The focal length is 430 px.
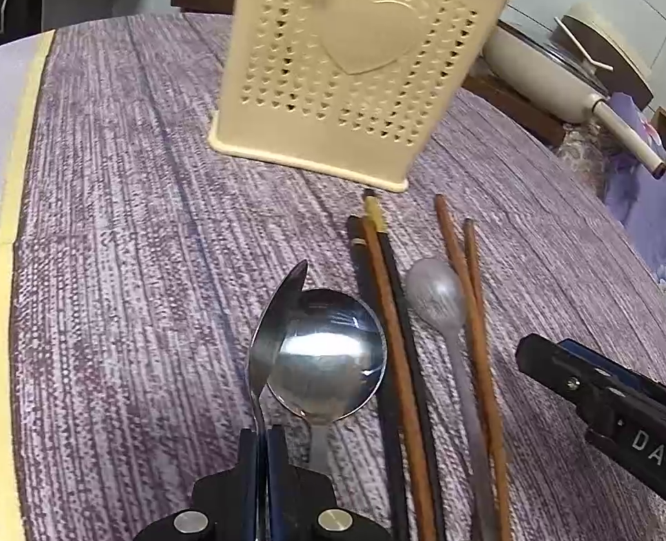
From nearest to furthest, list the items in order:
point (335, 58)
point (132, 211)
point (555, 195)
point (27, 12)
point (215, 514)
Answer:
point (215, 514) → point (132, 211) → point (335, 58) → point (555, 195) → point (27, 12)

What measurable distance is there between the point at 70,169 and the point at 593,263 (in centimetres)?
41.2

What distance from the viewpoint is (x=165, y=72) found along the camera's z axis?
0.310 metres

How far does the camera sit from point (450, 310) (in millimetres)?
202

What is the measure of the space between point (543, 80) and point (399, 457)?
2.531 ft

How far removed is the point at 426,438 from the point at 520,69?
2.518 ft

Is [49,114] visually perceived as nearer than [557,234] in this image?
Yes

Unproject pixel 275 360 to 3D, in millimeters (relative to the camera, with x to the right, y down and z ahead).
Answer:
(-17, 27, 122)

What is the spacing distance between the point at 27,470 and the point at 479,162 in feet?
1.320

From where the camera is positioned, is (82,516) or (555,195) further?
(555,195)

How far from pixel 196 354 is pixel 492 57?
2.760 feet

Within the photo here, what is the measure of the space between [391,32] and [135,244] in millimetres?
167

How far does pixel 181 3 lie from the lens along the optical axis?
2.154 feet

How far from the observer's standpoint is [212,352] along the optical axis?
0.151 metres

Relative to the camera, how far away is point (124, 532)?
0.314 feet

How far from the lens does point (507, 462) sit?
163 millimetres

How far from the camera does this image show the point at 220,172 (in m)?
0.229

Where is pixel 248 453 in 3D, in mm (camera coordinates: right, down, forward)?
(-20, 44, 94)

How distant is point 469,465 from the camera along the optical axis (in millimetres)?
155

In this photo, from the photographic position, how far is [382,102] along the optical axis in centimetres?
23.2

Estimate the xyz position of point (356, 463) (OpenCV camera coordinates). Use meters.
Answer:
(0.010, 0.068, 0.139)

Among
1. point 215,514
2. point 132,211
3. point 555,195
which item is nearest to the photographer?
point 215,514

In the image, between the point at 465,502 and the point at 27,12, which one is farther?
the point at 27,12
